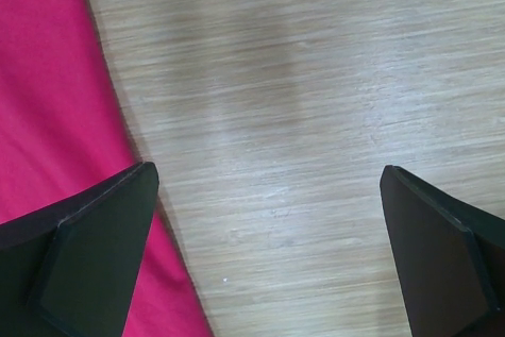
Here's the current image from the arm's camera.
the red cloth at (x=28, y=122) from gripper fingertips	177 mm.
